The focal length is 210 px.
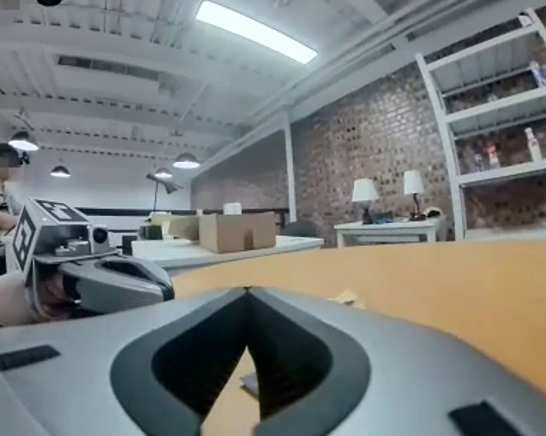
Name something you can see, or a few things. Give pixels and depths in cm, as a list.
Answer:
- cardboard box (236, 232): 73.3 cm

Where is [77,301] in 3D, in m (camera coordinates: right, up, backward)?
(-0.141, -0.069, -0.120)

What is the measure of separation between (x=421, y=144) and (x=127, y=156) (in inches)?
231.13

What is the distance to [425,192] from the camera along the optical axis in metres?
1.882

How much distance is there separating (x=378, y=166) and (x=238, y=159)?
298.6 centimetres

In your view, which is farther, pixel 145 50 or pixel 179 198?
pixel 179 198

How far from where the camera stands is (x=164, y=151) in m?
4.972

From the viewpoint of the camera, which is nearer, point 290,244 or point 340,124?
point 290,244

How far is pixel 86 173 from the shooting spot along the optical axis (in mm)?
4017

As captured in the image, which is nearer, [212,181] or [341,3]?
[341,3]

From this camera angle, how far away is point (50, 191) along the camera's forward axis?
11.698ft

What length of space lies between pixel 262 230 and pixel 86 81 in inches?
124.28

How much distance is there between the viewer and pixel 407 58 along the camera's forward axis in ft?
5.898

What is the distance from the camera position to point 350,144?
2.457 meters

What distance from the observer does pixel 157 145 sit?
4.813 metres

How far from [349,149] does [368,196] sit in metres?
1.134

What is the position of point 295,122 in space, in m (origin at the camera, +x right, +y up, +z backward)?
(0.368, 1.464, -3.140)

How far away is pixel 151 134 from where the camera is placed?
171.11 inches
